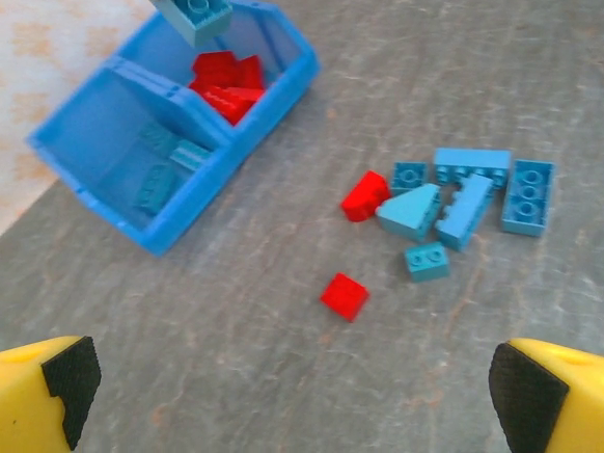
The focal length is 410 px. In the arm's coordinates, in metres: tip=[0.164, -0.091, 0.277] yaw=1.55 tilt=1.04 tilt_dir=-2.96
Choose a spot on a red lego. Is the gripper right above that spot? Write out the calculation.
Red lego: pixel (344, 296)
Going straight down, the gripper lands at: (414, 425)
Error right in the image ≈ -0.044 m
Error up in the image ≈ 0.102 m
Image right, in the arm's axes = (cos(yaw), sin(yaw)) = (cos(1.55), sin(1.55)) = (0.021, 1.000)
Image up, in the arm's axes = (-sin(yaw), cos(yaw)) = (-1.000, 0.021)
Move = error right * image right + error up * image up = -0.044 * (0.021, 1.000) + 0.102 * (-1.000, 0.021) = (-0.103, -0.042) m
New position = tip + move = (0.164, -0.091) + (-0.103, -0.042) = (0.061, -0.133) m
Distance to move = sqrt((-0.103)^2 + (-0.042)^2) = 0.111 m
Lined up (within 0.02 m)? 0.111 >= 0.02, so no
